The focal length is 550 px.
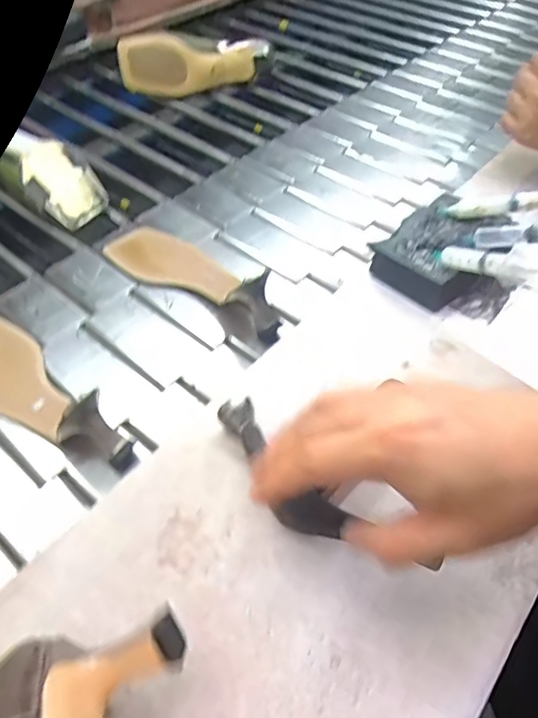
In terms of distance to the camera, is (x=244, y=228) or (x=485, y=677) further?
(x=244, y=228)

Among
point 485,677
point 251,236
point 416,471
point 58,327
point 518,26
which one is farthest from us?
point 518,26

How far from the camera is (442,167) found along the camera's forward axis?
0.77 meters

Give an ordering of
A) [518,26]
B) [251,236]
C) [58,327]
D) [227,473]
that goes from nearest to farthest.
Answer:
1. [227,473]
2. [58,327]
3. [251,236]
4. [518,26]

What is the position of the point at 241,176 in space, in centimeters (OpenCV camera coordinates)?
(-3.7, -24.4, 73.8)

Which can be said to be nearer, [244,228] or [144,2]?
[244,228]

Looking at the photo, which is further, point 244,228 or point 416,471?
point 244,228

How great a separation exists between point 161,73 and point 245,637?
824 millimetres

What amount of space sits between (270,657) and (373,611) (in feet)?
0.22

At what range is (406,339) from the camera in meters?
0.47

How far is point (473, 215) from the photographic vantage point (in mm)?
525

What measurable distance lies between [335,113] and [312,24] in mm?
438

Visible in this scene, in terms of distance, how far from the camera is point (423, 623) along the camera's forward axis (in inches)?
12.80

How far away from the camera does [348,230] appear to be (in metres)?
0.66

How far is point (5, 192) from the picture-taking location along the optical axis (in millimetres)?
705

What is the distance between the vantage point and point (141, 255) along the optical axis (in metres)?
0.61

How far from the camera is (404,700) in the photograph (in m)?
0.30

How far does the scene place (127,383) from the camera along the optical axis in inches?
20.17

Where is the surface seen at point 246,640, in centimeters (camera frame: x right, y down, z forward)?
(-1.3, 16.3, 32.0)

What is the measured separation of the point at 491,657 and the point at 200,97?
86.2 centimetres

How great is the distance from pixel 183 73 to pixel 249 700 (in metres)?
0.85

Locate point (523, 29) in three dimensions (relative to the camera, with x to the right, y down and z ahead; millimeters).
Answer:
(526, -682, 1143)

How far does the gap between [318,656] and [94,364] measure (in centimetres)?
33.0
